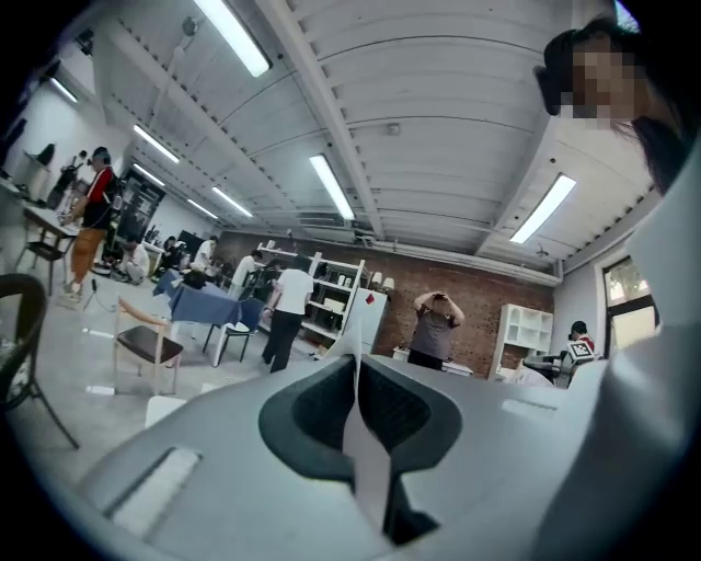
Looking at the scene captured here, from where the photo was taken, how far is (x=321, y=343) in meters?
2.975

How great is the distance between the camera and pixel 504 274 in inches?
99.13

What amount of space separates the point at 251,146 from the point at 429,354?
12.720 ft

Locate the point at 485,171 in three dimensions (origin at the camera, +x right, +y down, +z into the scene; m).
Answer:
(1.455, -1.150, 1.349)

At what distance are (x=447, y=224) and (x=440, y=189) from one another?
783 millimetres

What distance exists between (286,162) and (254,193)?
1.605m

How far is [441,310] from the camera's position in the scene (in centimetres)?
200.0

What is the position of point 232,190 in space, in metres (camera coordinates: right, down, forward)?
(-2.952, -2.109, 3.271)

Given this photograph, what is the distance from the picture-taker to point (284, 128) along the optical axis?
1.578 m

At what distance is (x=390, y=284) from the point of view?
9.309 feet

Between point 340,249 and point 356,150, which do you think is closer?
point 356,150

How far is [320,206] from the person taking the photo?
10.323ft

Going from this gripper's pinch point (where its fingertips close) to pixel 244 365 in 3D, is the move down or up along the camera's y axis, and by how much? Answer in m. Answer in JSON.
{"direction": "down", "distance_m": 1.015}

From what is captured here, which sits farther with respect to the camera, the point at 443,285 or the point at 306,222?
the point at 306,222

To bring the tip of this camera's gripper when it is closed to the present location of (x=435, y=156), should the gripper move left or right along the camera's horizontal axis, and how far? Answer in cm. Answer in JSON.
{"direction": "right", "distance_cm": 88.5}

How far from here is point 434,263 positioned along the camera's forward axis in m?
3.095

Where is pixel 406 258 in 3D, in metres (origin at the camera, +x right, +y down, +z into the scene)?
(1.105, -0.370, 3.309)

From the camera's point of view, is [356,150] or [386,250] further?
[386,250]

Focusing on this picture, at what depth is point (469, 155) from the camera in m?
1.273

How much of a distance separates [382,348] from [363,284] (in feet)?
4.231

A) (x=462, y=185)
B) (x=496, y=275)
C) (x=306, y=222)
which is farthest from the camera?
(x=306, y=222)

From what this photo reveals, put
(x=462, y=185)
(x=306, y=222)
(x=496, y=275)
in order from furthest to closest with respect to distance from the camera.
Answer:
(x=306, y=222)
(x=496, y=275)
(x=462, y=185)

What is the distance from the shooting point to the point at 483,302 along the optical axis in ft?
8.433

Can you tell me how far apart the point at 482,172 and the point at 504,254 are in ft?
6.704

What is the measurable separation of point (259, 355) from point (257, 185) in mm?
3195

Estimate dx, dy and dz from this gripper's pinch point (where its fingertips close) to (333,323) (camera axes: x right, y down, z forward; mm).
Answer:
(-330, 732, 2534)

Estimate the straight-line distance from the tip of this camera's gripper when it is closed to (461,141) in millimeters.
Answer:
2031
